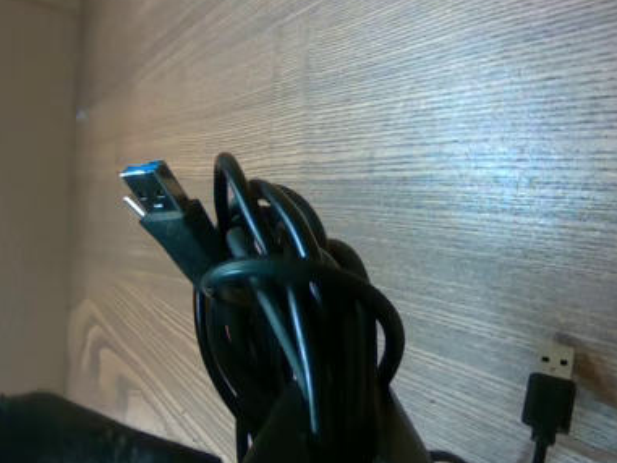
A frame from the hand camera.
In this photo, does pixel (175,368) lie less than 93 centimetres from the point the shot was taken from? Yes or no?
Yes.

Roughly how far is pixel (318,293) from the coils @ (264,274) in the actual scene? Give it in cm.
1.0 centimetres.

Tell me which of pixel (337,191) and the coils @ (264,274) sits nearer to the lens.
The coils @ (264,274).

Check if pixel (67,159) is closer to camera than pixel (527,188). Yes or no?
No.

Between pixel (399,251) and pixel (318,293), what's closest to the camera?
Pixel (318,293).

